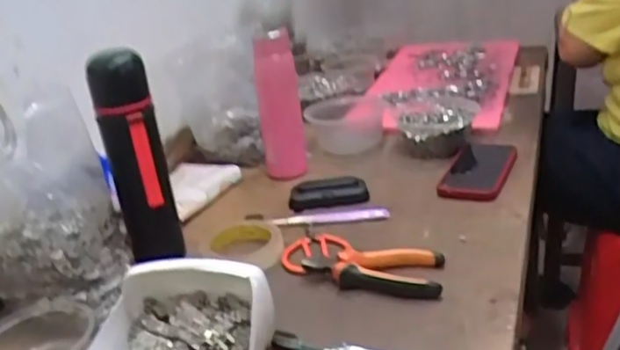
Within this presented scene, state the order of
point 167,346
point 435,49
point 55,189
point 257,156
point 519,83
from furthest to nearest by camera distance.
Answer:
point 435,49 → point 519,83 → point 257,156 → point 55,189 → point 167,346

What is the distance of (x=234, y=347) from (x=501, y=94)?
0.81m

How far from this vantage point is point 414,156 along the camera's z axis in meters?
1.02

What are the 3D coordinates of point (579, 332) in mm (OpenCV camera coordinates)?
(553, 324, 1340)

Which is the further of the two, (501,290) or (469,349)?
(501,290)

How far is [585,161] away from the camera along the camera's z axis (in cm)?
123.8

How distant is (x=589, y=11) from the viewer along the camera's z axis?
4.186 ft

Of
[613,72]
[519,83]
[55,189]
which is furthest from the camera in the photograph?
[519,83]

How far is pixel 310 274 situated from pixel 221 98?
0.44 metres

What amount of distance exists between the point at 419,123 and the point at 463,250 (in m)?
0.34

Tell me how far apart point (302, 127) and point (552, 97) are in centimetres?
69.2

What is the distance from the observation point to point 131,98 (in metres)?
0.72

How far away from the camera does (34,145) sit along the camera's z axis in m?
0.65

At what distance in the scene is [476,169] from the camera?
1.01 m

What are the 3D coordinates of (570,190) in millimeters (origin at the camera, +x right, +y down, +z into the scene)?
(505, 30, 1267)

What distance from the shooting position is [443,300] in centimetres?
65.9

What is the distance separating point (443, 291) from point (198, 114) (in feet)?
1.84

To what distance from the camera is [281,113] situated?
0.98m

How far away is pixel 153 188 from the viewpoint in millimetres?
727

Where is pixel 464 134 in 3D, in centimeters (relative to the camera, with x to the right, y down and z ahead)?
(24.5, -6.3, 103.6)

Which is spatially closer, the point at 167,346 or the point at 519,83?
the point at 167,346

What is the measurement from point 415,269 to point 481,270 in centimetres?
7.1

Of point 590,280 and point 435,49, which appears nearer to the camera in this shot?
point 590,280
